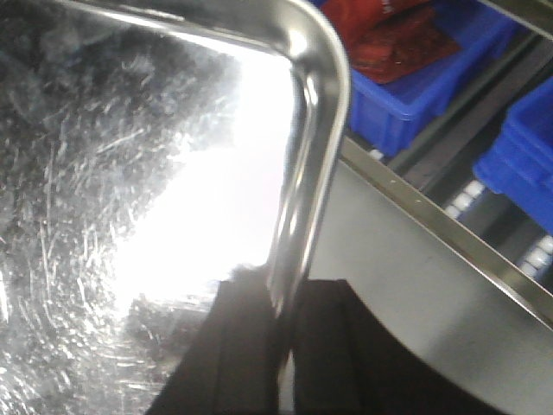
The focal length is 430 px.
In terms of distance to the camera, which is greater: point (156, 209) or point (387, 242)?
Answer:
point (387, 242)
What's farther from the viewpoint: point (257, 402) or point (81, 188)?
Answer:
point (81, 188)
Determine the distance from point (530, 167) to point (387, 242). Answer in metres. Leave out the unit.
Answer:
0.366
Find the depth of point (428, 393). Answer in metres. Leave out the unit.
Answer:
0.067
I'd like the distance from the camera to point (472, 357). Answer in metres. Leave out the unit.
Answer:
1.015
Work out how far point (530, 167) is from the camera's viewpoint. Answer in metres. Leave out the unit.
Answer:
0.628
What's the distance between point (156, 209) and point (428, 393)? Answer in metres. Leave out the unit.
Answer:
0.109
